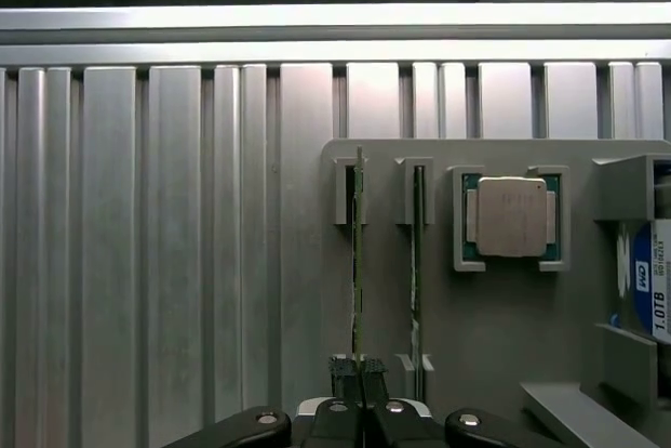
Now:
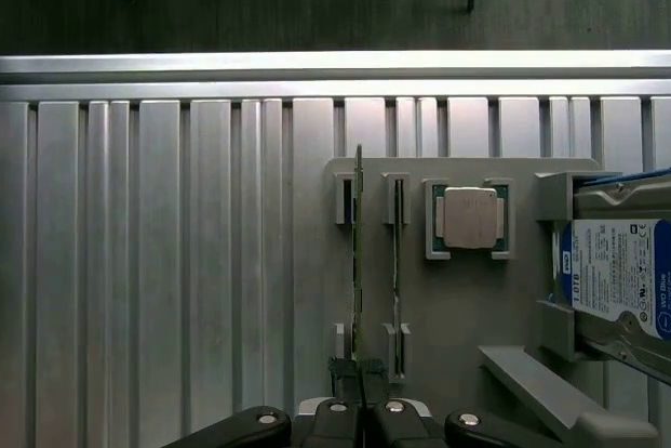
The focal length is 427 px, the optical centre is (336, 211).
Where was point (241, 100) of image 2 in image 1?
[214, 65]
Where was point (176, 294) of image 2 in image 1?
[130, 315]
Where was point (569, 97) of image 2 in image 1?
[635, 63]
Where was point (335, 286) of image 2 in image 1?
[334, 305]
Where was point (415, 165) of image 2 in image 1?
[439, 148]
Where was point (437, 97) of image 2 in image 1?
[465, 63]
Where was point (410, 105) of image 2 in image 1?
[430, 73]
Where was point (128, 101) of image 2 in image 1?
[69, 67]
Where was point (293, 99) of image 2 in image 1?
[281, 64]
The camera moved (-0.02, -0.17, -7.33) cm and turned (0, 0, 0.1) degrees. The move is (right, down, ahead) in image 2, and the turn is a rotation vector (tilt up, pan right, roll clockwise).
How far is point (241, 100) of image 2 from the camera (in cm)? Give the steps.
Same point in image 1: (214, 65)
Lens distortion: small
With the camera's turn undone = (214, 65) rotated by (0, 0, -0.1) degrees = (214, 65)
Parallax in y = 65 - 100 = -35 px
Pixels from centre = 65 - 211 = -146 px
Depth = (focal length * move down - pixels from centre * move ahead) / parallax = (427 * (-0.17) - (-146) * (-7.33)) / (-35) = (-72.59 - 1070.18) / (-35) = -1142.77 / (-35) = 32.7 cm
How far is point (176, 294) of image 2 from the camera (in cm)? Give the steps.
Same point in image 1: (130, 315)
Lens distortion: small
With the camera's turn undone = (130, 315) rotated by (0, 0, -0.1) degrees = (130, 315)
Parallax in x = 130 - 176 = -46 px
Pixels from centre = 130 - 336 = -206 px
Depth = (focal length * move right - pixels from centre * move ahead) / parallax = (427 * (-0.02) - (-206) * (-7.33)) / (-46) = (-8.54 - 1509.98) / (-46) = -1518.52 / (-46) = 33.0 cm
